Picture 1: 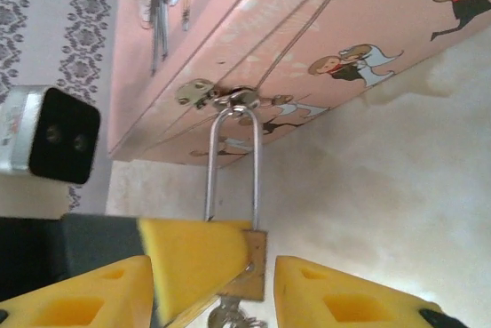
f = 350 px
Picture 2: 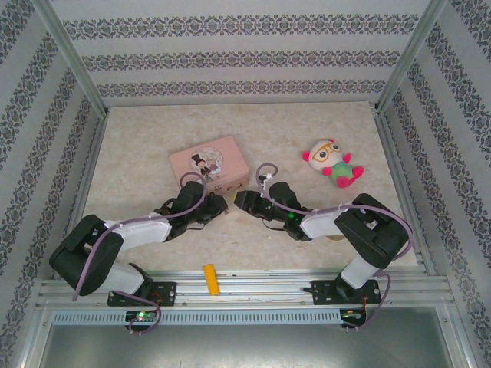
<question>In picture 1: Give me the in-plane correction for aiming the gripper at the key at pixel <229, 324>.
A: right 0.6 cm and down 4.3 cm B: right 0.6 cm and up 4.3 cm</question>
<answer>A: right 0.6 cm and down 4.3 cm</answer>
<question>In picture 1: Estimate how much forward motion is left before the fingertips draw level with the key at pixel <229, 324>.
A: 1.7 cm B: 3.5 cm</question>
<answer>A: 1.7 cm</answer>
